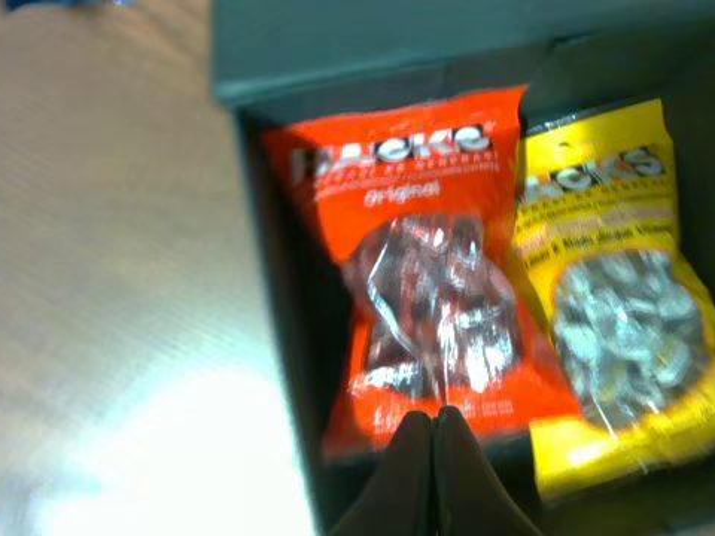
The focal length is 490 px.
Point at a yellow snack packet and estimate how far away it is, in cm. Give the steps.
Pixel: (675, 396)
Edge pixels: (579, 121), (674, 462)
Span in the image = √((674 − 579)² + (462 − 121)²) = 354 px
Real span ≈ 16.1 cm
Depth = focal length × real span / span in the image = 490 × 16.1 / 354 = 22.3 cm
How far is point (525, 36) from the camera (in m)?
0.168
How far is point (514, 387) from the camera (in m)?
0.199
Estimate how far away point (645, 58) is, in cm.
20.0
